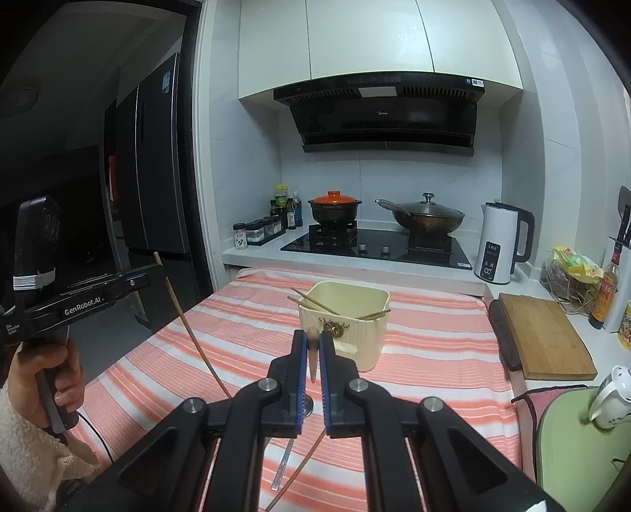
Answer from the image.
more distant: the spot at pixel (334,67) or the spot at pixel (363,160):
spot at pixel (363,160)
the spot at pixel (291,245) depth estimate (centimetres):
104
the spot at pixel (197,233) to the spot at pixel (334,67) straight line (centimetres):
91
